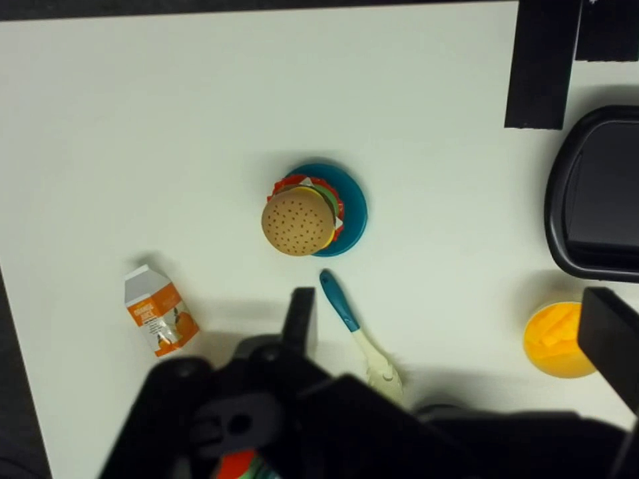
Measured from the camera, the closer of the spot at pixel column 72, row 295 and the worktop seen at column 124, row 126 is the worktop seen at column 124, row 126.
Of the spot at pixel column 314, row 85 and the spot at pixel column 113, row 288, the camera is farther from the spot at pixel column 113, row 288.
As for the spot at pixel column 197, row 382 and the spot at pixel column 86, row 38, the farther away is the spot at pixel column 86, row 38.
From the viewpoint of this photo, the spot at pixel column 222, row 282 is 57.7 centimeters away.
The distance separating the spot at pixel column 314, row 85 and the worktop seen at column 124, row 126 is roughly 22.1 centimeters.
